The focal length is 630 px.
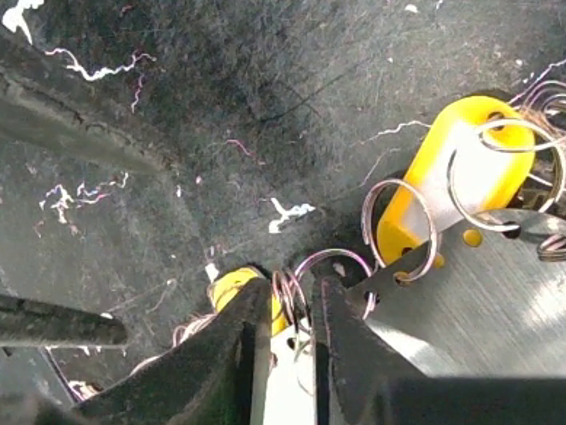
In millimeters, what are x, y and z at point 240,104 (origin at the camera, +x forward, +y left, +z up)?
(162, 11, 28)

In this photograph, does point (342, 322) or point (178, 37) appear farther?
point (178, 37)

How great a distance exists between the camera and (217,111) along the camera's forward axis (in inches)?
6.56

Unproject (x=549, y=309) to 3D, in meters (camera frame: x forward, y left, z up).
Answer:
(0.122, -0.053, -0.019)

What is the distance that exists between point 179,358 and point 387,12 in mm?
85

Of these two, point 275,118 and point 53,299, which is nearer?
point 275,118

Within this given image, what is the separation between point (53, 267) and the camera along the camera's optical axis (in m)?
0.226

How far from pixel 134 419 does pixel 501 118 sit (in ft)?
0.300

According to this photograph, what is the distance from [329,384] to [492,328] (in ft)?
0.192

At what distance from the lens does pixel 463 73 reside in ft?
0.425

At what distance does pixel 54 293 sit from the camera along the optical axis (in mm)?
231

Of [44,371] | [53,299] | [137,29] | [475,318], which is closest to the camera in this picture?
[475,318]

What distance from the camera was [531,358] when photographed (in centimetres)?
12.6

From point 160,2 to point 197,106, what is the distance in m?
0.028

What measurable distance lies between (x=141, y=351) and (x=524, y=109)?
0.149m

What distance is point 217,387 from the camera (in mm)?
82

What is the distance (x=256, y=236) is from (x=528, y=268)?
0.075 m

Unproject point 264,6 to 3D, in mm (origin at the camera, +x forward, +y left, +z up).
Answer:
(149, 4, 49)

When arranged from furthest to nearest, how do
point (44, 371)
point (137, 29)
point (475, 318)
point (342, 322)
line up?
point (44, 371) > point (137, 29) > point (475, 318) > point (342, 322)

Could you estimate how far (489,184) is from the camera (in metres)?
0.125

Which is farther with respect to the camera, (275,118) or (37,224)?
(37,224)

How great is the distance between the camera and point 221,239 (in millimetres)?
180

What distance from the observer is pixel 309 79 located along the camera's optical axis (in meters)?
0.149
